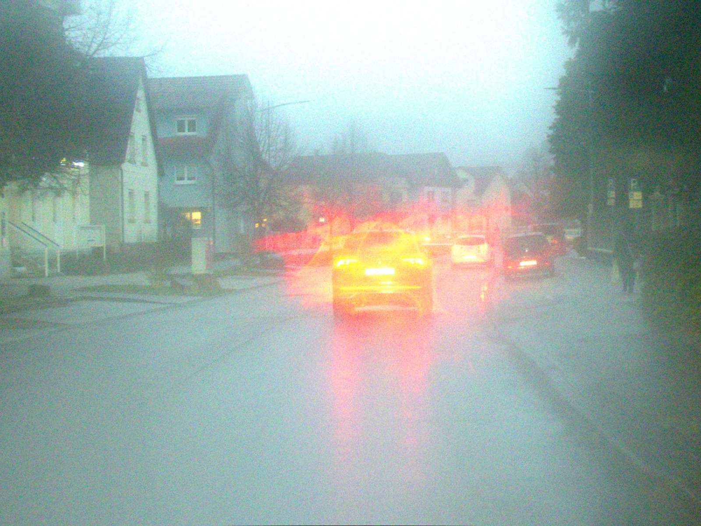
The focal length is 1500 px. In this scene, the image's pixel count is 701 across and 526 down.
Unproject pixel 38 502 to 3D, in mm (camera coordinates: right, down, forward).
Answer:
(-1725, 1319, 8299)

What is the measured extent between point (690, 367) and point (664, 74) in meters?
3.88

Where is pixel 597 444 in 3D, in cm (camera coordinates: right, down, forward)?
(178, 130, 1081)

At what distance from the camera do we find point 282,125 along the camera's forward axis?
6963 cm

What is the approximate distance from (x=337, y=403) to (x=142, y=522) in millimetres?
5771

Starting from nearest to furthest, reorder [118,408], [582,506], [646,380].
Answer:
[582,506] < [118,408] < [646,380]

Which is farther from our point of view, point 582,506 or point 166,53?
point 166,53

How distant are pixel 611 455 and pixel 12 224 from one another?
146ft

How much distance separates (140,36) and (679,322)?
15876 millimetres

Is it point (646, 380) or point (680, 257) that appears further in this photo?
point (680, 257)

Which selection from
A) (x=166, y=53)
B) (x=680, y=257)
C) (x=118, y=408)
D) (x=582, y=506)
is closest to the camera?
(x=582, y=506)

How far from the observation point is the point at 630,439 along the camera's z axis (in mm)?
10775

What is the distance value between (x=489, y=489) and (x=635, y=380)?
6005 millimetres

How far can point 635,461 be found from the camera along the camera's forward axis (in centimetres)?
990

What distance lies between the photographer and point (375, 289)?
26.5m

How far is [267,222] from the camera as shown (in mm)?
70196

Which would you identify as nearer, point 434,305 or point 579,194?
point 434,305

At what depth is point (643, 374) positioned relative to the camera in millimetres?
14798

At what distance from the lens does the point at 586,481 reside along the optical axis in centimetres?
906

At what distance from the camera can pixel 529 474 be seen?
9521 mm

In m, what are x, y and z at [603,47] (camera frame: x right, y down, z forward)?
(3.25, -2.75, 19.30)

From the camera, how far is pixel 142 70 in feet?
108

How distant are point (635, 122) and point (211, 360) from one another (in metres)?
5.98
